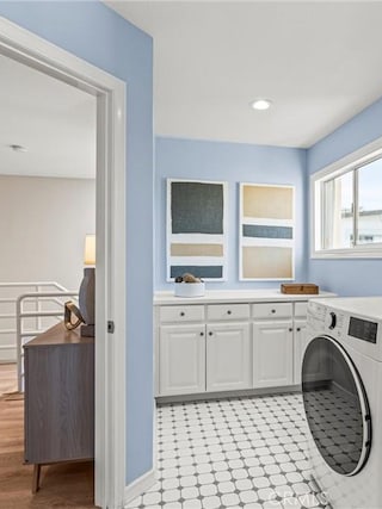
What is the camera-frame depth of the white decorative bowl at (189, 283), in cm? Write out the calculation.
Opposite edges: (174, 285), (204, 285)
True span across the line of sight: about 24.9 cm
Span in pixels = 204 - 174 = 30 px
Focal length: about 370 px
Depth = focal length * true span / span in pixels = 370 * 24.9 / 30 = 307.1 cm
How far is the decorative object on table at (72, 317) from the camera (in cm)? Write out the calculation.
Opposite edges: (70, 300), (70, 330)
True span across the line of sight: about 17.1 cm
Span in pixels = 330 - 300 = 30 px
Depth = focal length * true span / span in pixels = 370 * 17.1 / 30 = 210.9 cm
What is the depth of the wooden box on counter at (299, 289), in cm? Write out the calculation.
Opposite edges: (280, 288), (319, 289)
True span across the line of sight: about 35.2 cm
Span in pixels = sqrt((319 - 280)^2 + (289 - 288)^2) = 39 px
Depth = focal length * true span / span in pixels = 370 * 35.2 / 39 = 333.9 cm
